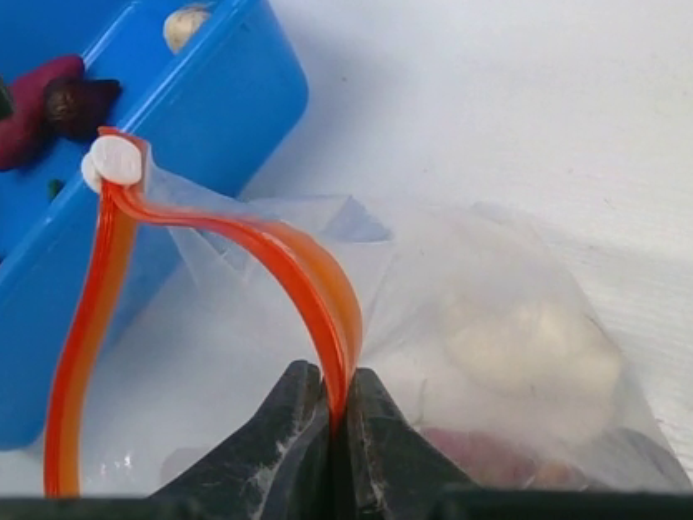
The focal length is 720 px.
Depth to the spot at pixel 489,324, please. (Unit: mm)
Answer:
Around 379 mm
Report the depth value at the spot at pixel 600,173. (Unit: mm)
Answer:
Around 398 mm
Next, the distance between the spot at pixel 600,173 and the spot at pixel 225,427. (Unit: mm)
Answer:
Around 263 mm
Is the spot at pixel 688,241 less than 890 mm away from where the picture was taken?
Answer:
Yes
